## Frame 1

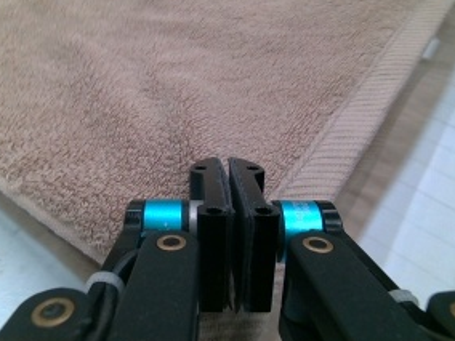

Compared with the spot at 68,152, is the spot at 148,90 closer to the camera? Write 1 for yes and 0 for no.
0
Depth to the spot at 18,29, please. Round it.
20cm.
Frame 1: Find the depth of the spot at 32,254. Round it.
14cm.
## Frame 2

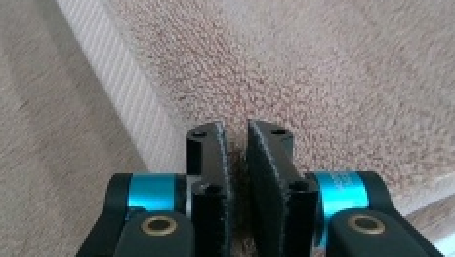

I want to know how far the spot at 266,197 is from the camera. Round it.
9cm.
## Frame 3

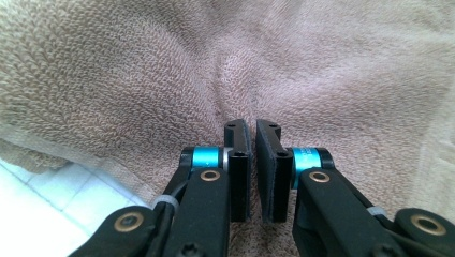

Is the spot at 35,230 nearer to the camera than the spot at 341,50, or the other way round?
The spot at 35,230.
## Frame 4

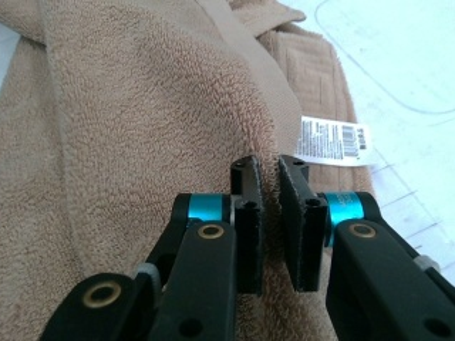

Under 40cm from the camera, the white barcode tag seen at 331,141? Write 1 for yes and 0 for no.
1
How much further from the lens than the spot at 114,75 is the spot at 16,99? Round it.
4cm.
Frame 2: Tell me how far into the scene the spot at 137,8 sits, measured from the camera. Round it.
18cm.
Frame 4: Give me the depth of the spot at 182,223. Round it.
8cm.
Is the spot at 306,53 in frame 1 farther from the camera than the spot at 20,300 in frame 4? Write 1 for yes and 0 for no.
1
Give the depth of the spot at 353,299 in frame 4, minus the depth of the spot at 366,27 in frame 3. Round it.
-13cm.
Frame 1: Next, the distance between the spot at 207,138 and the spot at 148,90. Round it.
5cm.
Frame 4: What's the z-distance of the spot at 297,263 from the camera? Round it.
8cm.
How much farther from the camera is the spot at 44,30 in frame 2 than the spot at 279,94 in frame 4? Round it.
6cm.
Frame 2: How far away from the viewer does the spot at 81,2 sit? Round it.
18cm.
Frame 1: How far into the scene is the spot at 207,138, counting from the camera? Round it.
17cm.
